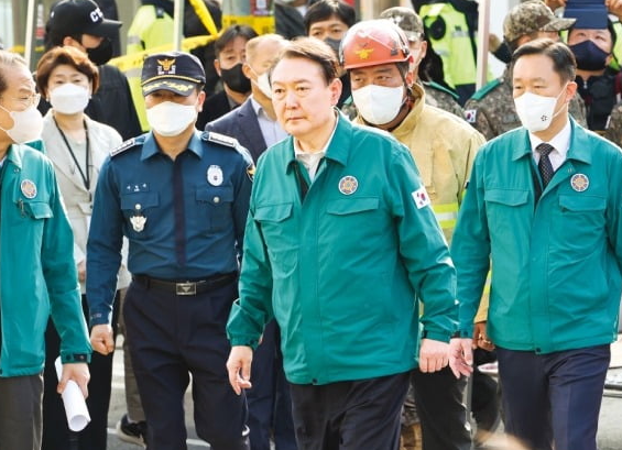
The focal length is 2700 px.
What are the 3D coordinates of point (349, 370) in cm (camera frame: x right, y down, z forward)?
(14, 54, 1005)

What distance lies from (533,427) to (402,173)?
5.38ft

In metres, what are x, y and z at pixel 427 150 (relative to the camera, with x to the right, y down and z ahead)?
(0.55, -0.35, 12.74)

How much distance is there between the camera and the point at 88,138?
14.6 metres

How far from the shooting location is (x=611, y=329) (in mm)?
11312

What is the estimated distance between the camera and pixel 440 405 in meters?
12.1

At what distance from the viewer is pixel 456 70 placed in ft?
66.5

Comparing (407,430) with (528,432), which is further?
(407,430)

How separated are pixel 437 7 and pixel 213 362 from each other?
8.46 m

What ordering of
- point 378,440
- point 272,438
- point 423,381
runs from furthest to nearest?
point 272,438, point 423,381, point 378,440

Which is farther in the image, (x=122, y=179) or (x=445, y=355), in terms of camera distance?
(x=122, y=179)

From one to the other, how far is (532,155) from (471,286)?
0.66 metres

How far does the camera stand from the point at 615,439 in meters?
15.6

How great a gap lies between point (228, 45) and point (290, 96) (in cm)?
747

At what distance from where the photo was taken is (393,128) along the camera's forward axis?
12.7 metres

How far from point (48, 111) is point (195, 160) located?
8.53ft

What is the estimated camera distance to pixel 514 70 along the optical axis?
1207 centimetres

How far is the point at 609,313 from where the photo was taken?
1133cm

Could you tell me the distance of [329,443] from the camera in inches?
406

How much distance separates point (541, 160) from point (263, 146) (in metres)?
3.58

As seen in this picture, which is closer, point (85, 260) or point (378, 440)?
point (378, 440)

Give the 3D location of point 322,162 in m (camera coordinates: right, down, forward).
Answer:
(0.04, -0.24, 10.23)

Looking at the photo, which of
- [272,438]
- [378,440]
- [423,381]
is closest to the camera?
[378,440]
